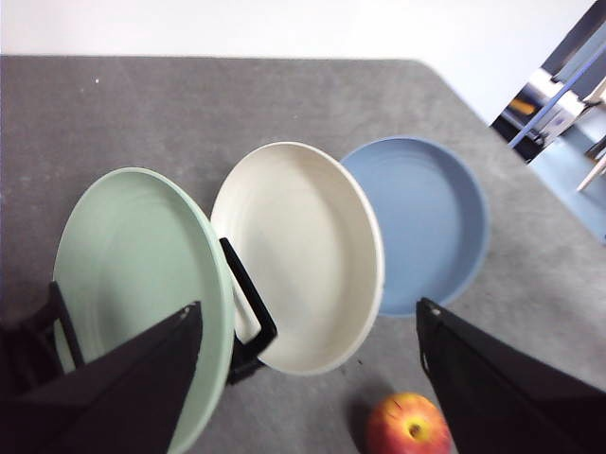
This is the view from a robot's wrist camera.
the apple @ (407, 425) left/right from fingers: 8.4 cm to the right
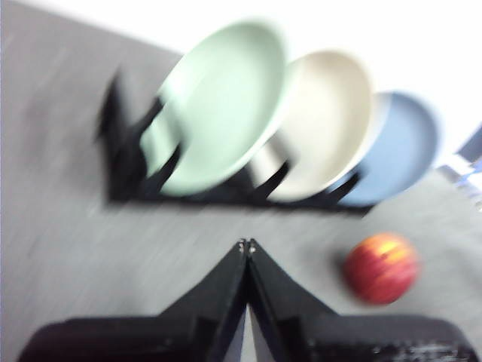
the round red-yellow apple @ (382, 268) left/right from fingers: 14.6 cm to the right
